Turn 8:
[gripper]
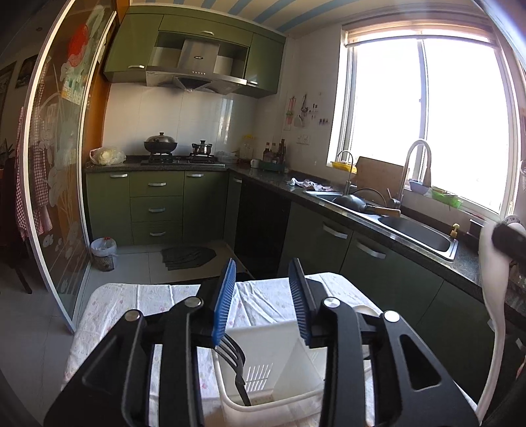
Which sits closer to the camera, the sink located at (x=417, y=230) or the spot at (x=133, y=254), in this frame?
sink located at (x=417, y=230)
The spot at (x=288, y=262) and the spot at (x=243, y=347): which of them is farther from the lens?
spot at (x=288, y=262)
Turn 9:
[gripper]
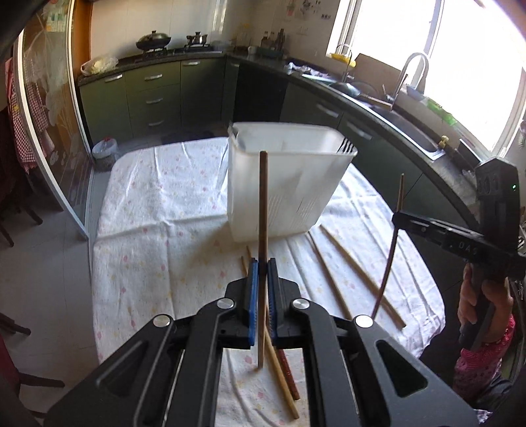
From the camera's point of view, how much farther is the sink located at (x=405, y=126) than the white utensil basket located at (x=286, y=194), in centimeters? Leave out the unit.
57.4
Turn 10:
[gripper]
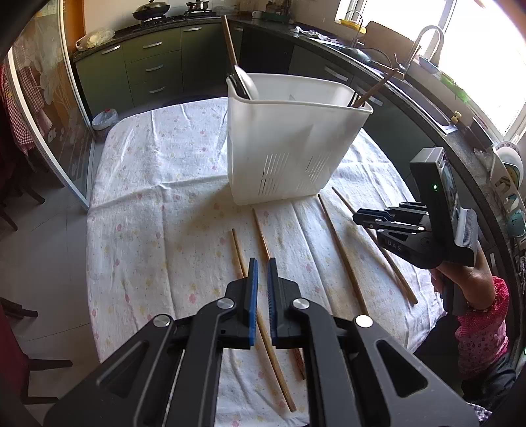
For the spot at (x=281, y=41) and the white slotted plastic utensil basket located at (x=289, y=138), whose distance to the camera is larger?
spot at (x=281, y=41)
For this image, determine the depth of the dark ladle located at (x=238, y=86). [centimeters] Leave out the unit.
14.5
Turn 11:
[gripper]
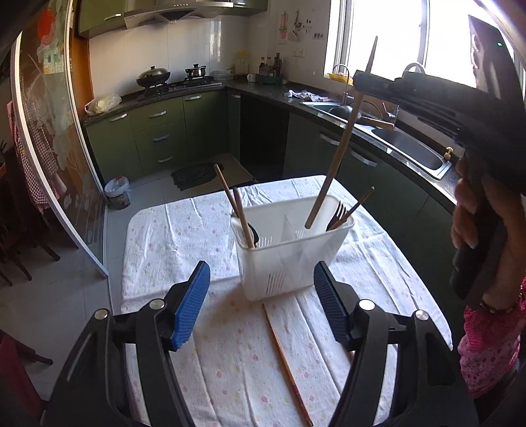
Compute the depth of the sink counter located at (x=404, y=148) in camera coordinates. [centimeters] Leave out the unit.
84.6
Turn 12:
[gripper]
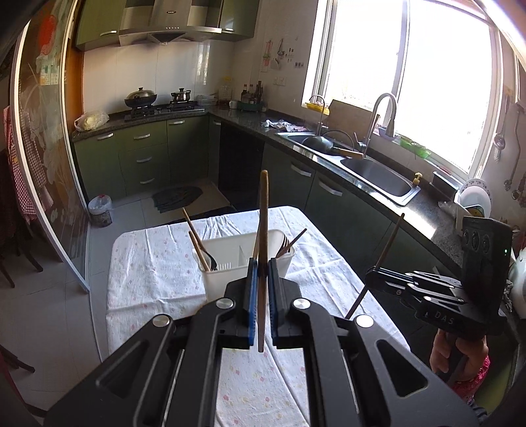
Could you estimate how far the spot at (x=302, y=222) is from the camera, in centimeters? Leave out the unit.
62.1
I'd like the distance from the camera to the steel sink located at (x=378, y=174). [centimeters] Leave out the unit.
99.6
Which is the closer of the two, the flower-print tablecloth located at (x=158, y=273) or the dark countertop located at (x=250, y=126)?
flower-print tablecloth
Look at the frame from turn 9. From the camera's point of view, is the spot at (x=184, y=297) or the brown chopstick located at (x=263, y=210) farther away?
spot at (x=184, y=297)
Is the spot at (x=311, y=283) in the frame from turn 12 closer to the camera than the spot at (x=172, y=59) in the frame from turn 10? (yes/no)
Yes
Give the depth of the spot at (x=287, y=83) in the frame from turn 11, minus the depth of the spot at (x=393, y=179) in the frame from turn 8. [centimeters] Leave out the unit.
59.1
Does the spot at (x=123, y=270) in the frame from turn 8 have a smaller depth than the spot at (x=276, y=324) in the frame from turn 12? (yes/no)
No
